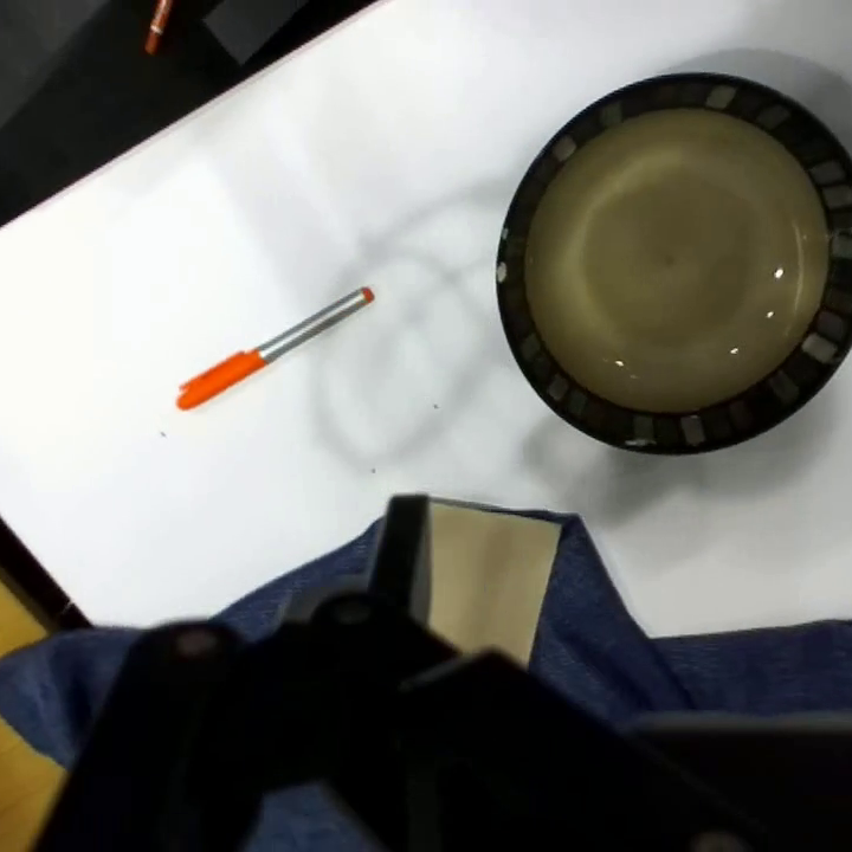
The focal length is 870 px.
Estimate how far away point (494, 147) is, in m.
0.482
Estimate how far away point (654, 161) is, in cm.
48.8
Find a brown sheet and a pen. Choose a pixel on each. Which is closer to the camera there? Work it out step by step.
Brown sheet: pixel (491, 581), depth ≈ 57.4 cm
Pen: pixel (276, 347), depth ≈ 51.8 cm
Compare the depths: 51.8 < 57.4
Closer: pen
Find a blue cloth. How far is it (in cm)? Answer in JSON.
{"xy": [762, 669], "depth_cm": 62.3}
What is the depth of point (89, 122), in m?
1.111
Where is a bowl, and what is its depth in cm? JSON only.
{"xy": [675, 259], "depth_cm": 50.8}
